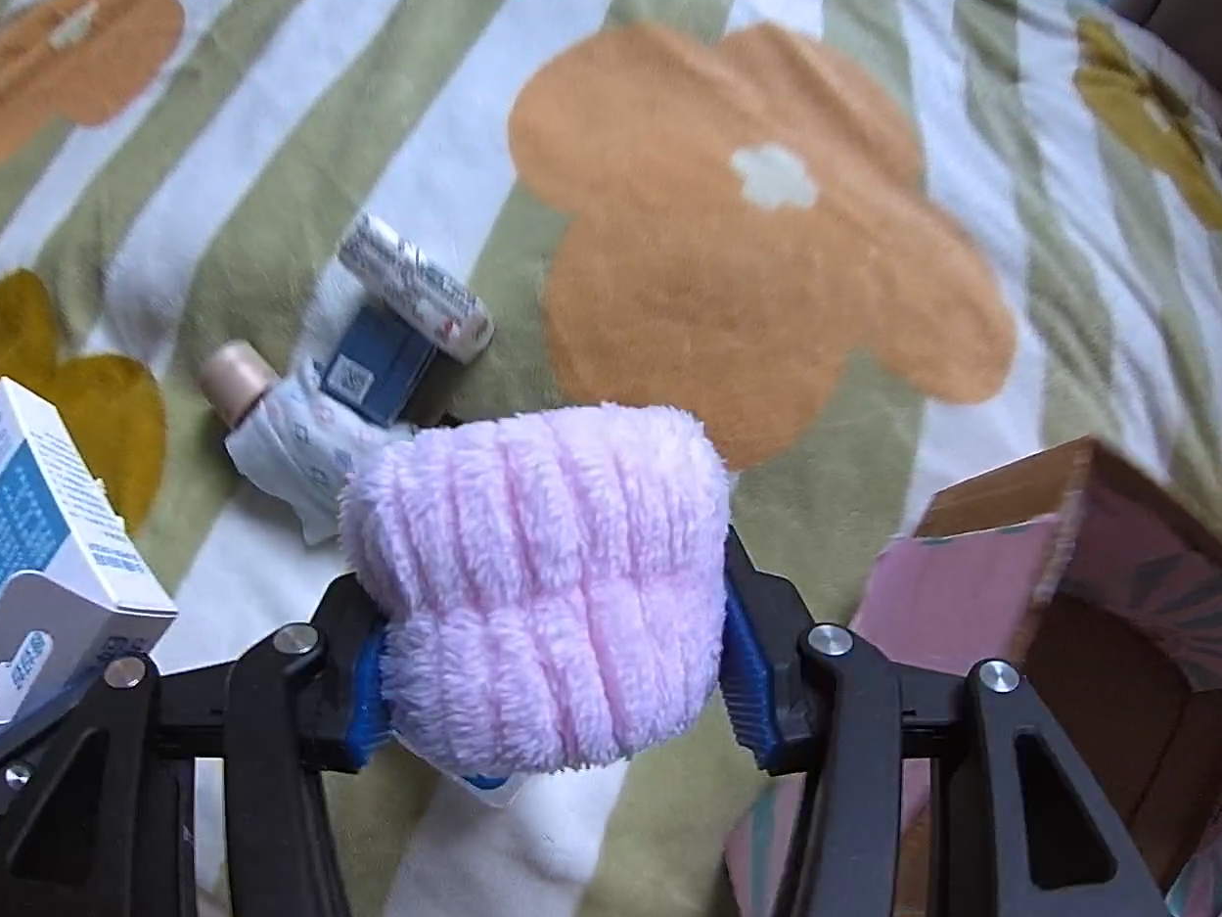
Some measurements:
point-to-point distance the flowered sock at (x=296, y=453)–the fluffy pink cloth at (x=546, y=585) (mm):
183
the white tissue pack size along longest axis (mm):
75
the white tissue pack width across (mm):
25
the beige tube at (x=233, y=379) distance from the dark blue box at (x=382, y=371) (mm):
73
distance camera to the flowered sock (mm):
233
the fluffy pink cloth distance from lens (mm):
84
